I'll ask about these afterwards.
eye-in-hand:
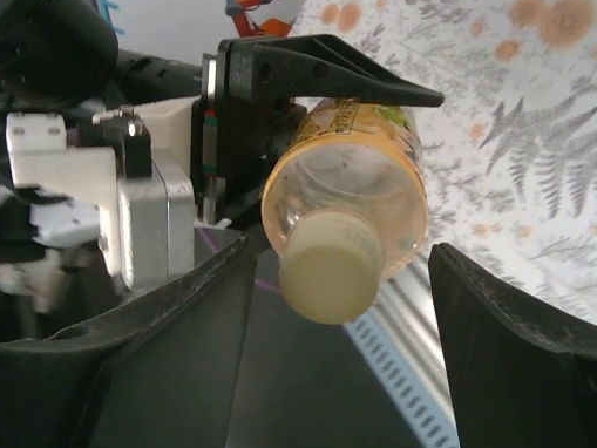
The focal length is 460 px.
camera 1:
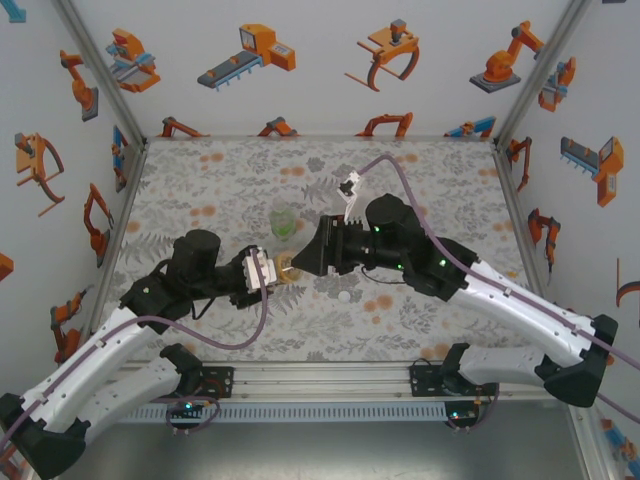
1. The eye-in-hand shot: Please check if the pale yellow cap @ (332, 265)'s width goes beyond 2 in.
No.
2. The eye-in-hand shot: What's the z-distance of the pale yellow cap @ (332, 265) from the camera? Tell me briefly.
The depth is 5.4 in.
